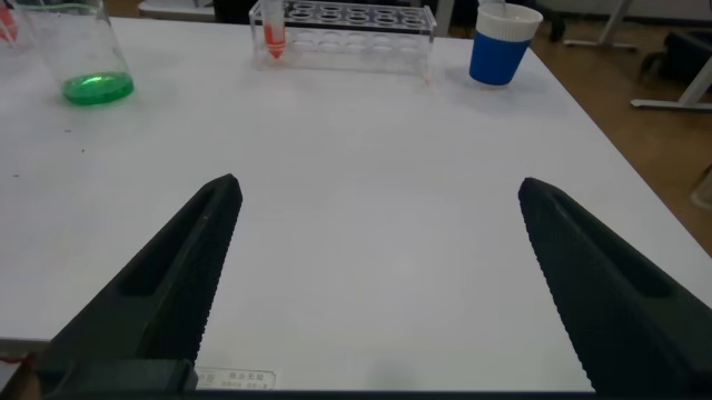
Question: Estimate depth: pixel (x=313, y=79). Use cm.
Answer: 48.8cm

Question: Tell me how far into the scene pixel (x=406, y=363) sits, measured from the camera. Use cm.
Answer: 22.2cm

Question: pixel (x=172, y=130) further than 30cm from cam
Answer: yes

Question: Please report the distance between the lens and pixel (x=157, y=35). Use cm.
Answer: 57.5cm

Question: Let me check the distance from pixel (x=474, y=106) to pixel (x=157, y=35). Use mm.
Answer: 505mm

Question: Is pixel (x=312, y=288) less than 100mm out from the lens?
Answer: no

